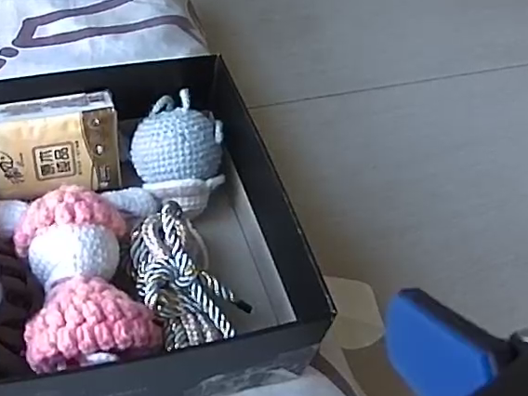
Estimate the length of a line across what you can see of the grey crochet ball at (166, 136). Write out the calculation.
Actual size ≈ 5.0 cm
Edges: (131, 139), (221, 132)
Apparent size = √((221 - 131)² + (139 - 132)²) = 90 px
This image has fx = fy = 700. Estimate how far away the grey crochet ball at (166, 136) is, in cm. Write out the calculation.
Depth = focal length × actual size / apparent size = 700 × 5.0 / 90 = 38.9 cm
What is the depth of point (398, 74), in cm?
77.3
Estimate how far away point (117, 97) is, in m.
0.408
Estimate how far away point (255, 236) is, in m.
0.382
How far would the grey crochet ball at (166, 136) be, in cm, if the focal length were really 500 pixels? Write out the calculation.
Depth = focal length × actual size / apparent size = 500 × 5.0 / 90 = 27.8 cm
